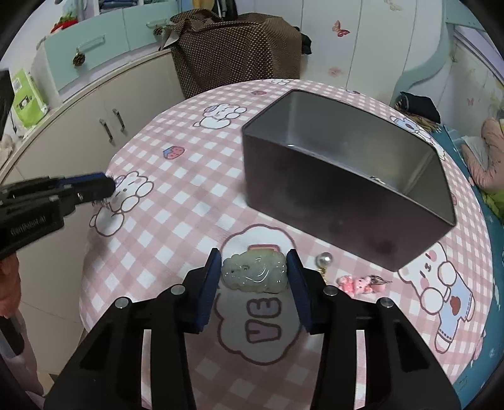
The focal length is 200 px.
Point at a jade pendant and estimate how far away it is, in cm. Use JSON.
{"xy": [254, 273], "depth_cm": 11.7}
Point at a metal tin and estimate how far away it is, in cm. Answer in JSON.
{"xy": [346, 202], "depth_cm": 10.0}
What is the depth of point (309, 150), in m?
0.20
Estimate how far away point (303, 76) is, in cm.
120.9
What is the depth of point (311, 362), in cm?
8.6
